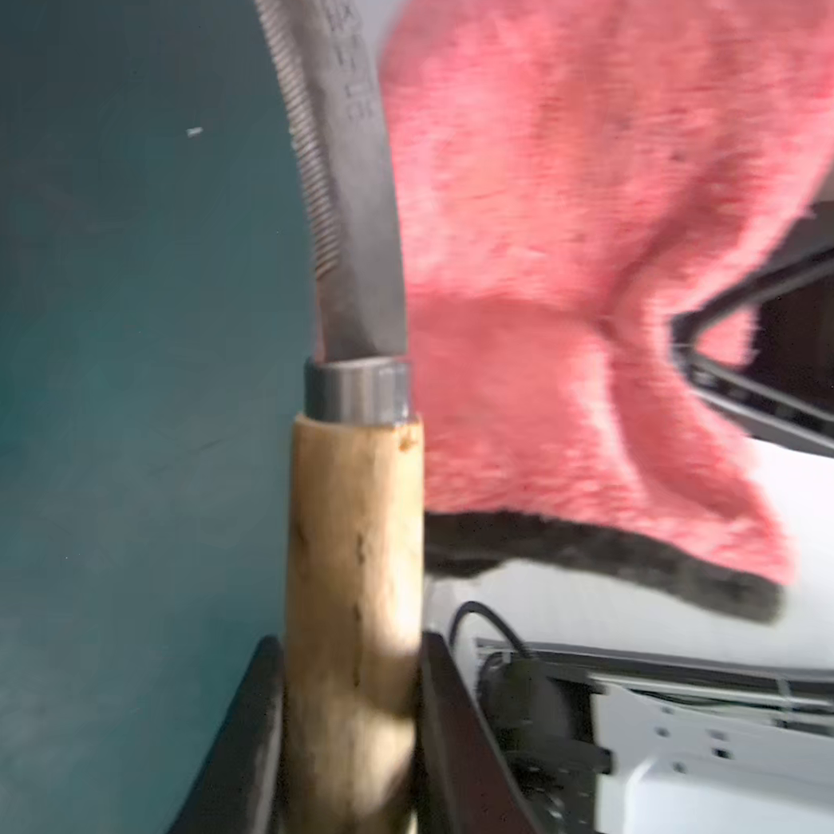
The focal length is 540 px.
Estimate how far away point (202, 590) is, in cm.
23.3
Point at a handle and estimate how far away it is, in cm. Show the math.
Pixel: (350, 719)
Endpoints: (286, 638), (420, 641)
Apparent size = √((420 - 286)² + (641 - 638)²) = 134 px
Physical size ≈ 1.7 cm
Distance from the camera = focal length · physical size / apparent size = 540 · 1.7 / 134 = 6.9 cm
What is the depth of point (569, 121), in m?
0.13
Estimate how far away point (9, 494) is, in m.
0.16
